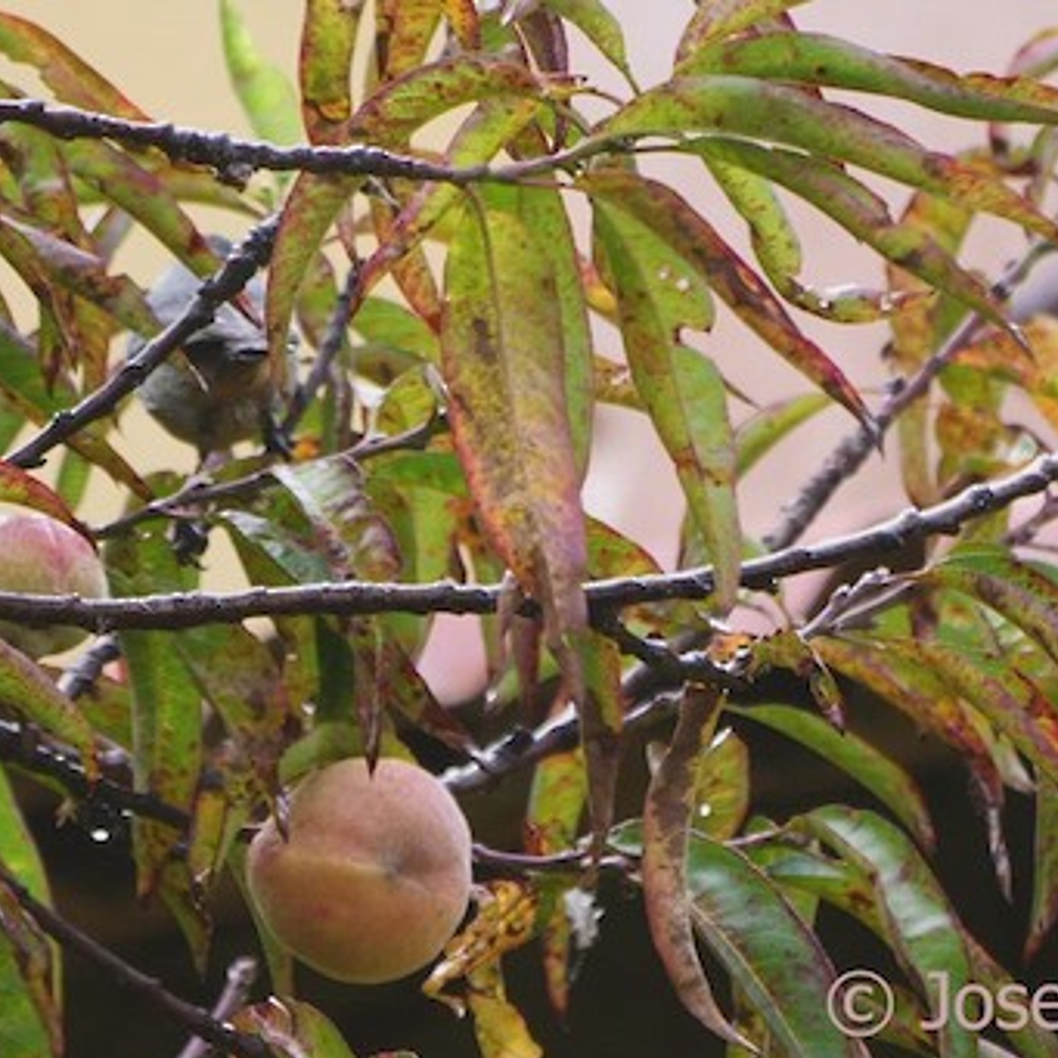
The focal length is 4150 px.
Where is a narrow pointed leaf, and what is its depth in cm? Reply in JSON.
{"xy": [901, 82], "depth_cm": 78.3}
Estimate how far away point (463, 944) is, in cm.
100.8
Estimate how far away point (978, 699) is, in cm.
90.9
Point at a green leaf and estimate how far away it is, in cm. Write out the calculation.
Position in the image: (522, 429)
Endpoints: (479, 187), (597, 826)
Span in pixels = sqrt((597 - 479)^2 + (826 - 187)^2) = 650 px
Physical span: about 12.4 cm
Distance = focal length * physical span / span in pixels = 4150 * 12.4 / 650 = 79.2 cm
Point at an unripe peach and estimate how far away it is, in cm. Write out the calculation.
Position in the image: (364, 870)
Endpoints: (296, 954), (435, 780)
Span in pixels = sqrt((435 - 296)^2 + (954 - 780)^2) = 223 px
Physical span: about 5.2 cm
Distance = focal length * physical span / span in pixels = 4150 * 5.2 / 223 = 96.8 cm
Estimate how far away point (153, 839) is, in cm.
97.9
